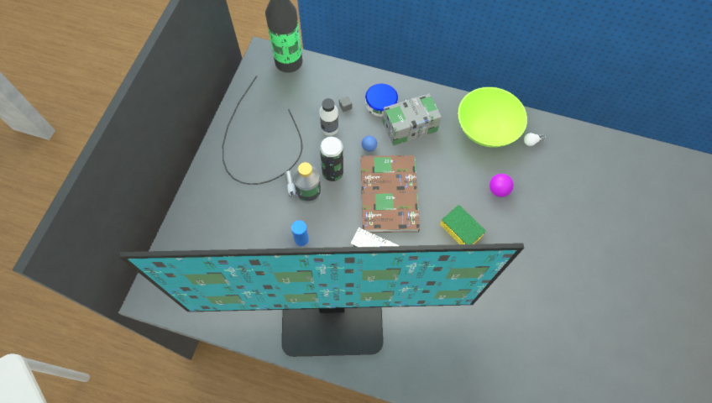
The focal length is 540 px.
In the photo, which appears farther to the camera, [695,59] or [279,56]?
[695,59]

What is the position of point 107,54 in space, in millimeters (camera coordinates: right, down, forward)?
(-1156, -685, 2530)

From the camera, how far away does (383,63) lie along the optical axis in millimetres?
2008

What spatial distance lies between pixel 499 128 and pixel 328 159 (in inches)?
18.62

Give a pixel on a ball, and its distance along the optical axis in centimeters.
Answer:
[369,143], 134.6 centimeters

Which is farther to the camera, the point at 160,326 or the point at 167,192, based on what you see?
the point at 167,192

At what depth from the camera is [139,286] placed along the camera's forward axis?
123.2 cm

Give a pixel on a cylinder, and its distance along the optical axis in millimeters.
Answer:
(300, 232), 1203 millimeters

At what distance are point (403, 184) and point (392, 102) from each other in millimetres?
226

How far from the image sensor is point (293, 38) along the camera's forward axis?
1.363 m

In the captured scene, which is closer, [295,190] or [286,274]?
[286,274]

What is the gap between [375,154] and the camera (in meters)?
1.376

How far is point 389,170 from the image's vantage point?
4.384 ft

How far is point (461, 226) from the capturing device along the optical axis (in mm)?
1261

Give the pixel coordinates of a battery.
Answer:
(290, 184)

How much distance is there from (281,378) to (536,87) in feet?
4.462

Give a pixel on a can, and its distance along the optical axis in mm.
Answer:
(332,159), 1233 mm

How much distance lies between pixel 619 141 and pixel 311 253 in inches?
38.78

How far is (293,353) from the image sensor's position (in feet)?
3.827

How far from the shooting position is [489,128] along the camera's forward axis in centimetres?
140.5

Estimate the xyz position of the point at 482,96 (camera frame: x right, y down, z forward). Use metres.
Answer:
(0.326, -0.272, 1.406)
